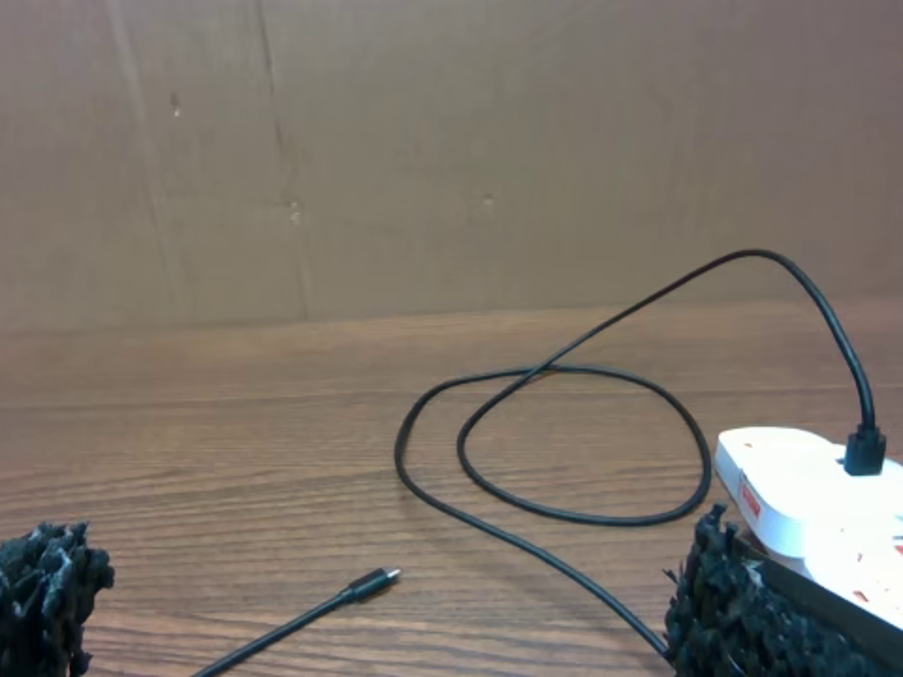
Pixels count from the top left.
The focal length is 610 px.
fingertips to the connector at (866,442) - 289 mm
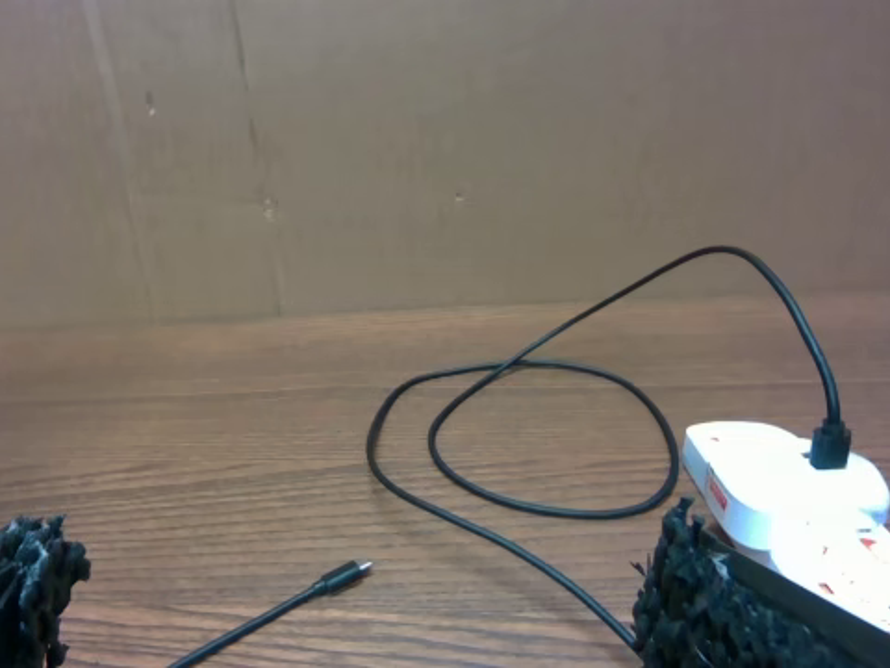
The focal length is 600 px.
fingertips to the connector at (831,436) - 289 mm
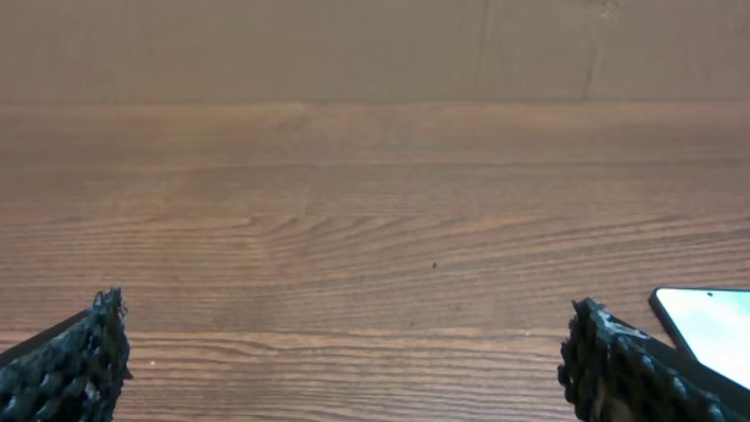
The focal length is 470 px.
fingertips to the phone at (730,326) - 314 mm
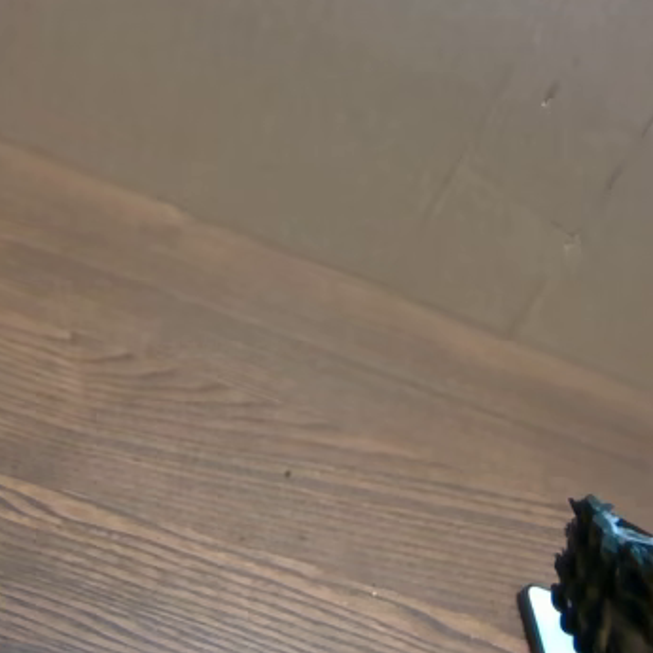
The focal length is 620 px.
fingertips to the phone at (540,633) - 294 mm
